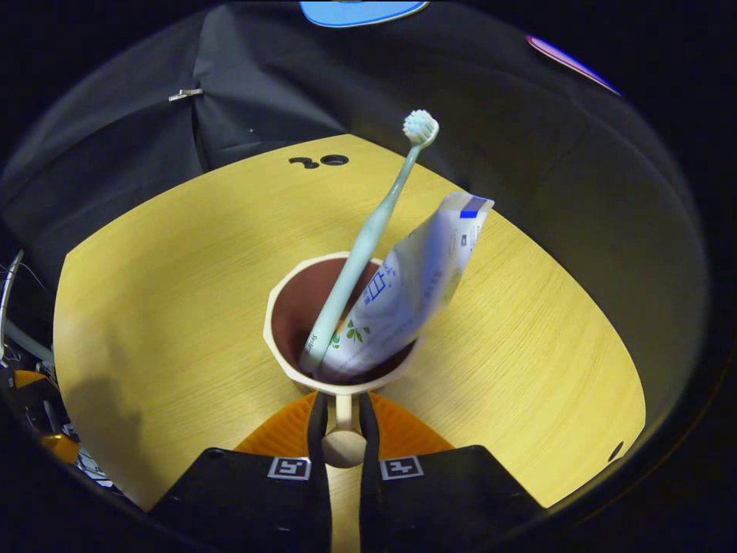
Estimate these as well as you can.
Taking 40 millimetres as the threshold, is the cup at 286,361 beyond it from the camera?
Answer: yes
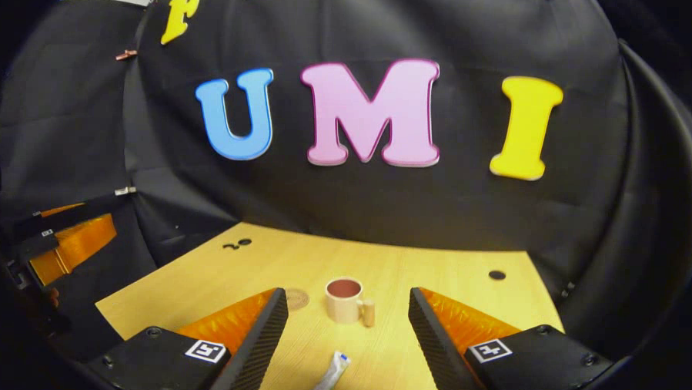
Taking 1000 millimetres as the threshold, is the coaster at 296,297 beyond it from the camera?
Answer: no
